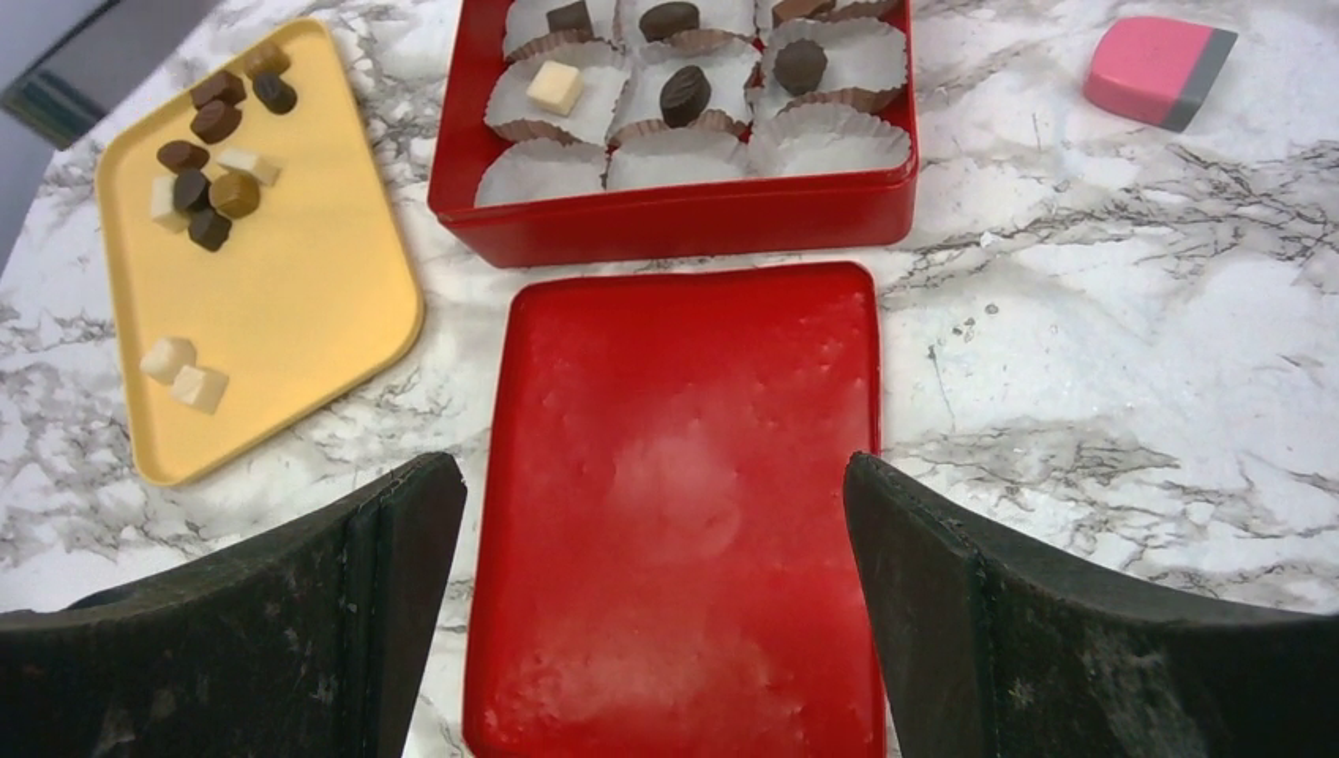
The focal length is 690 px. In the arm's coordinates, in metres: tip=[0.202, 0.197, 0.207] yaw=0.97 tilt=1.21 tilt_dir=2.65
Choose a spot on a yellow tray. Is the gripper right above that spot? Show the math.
Yellow tray: at (294, 307)
Going straight down, the gripper lands at: (783, 547)
Offset right in the image: about -0.311 m
Offset up in the image: about 0.162 m
Image right, in the arm's axes = (cos(yaw), sin(yaw)) = (cos(0.97), sin(0.97)) = (0.565, 0.825)
Image up, in the arm's axes = (-sin(yaw), cos(yaw)) = (-0.825, 0.565)
Move = offset right * image right + offset up * image up = -0.311 * (0.565, 0.825) + 0.162 * (-0.825, 0.565) = (-0.309, -0.165) m
Target = tip + move = (0.202, 0.197) + (-0.309, -0.165) = (-0.107, 0.032) m
Length of the move = sqrt((-0.309)^2 + (-0.165)^2) = 0.350 m
Lined up (within 0.02 m)? 0.350 >= 0.02, so no
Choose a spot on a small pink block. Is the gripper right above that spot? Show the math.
Small pink block: at (1159, 56)
Going straight down, the gripper lands at: (783, 547)
Offset right in the image: about 0.193 m
Offset up in the image: about 0.217 m
Image right, in the arm's axes = (cos(yaw), sin(yaw)) = (cos(0.97), sin(0.97)) = (0.565, 0.825)
Image up, in the arm's axes = (-sin(yaw), cos(yaw)) = (-0.825, 0.565)
Move = offset right * image right + offset up * image up = 0.193 * (0.565, 0.825) + 0.217 * (-0.825, 0.565) = (-0.070, 0.282) m
Target = tip + move = (0.202, 0.197) + (-0.070, 0.282) = (0.132, 0.479) m
Length of the move = sqrt((-0.070)^2 + 0.282^2) = 0.291 m
Lined up (within 0.02 m)? 0.291 >= 0.02, so no
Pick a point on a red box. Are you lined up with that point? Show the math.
Red box: at (843, 209)
Going straight down, the gripper lands at: (783, 547)
Offset right in the image: about 0.043 m
Offset up in the image: about 0.149 m
Image right, in the arm's axes = (cos(yaw), sin(yaw)) = (cos(0.97), sin(0.97)) = (0.565, 0.825)
Image up, in the arm's axes = (-sin(yaw), cos(yaw)) = (-0.825, 0.565)
Move = offset right * image right + offset up * image up = 0.043 * (0.565, 0.825) + 0.149 * (-0.825, 0.565) = (-0.099, 0.120) m
Target = tip + move = (0.202, 0.197) + (-0.099, 0.120) = (0.103, 0.317) m
Length of the move = sqrt((-0.099)^2 + 0.120^2) = 0.156 m
Lined up (within 0.02 m)? 0.156 >= 0.02, so no
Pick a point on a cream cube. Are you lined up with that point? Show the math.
Cream cube: at (555, 86)
Going straight down, the gripper lands at: (783, 547)
Offset right in the image: about -0.119 m
Offset up in the image: about 0.274 m
Image right, in the arm's axes = (cos(yaw), sin(yaw)) = (cos(0.97), sin(0.97)) = (0.565, 0.825)
Image up, in the arm's axes = (-sin(yaw), cos(yaw)) = (-0.825, 0.565)
Move = offset right * image right + offset up * image up = -0.119 * (0.565, 0.825) + 0.274 * (-0.825, 0.565) = (-0.293, 0.057) m
Target = tip + move = (0.202, 0.197) + (-0.293, 0.057) = (-0.091, 0.254) m
Length of the move = sqrt((-0.293)^2 + 0.057^2) = 0.298 m
Lined up (within 0.02 m)? 0.298 >= 0.02, so no
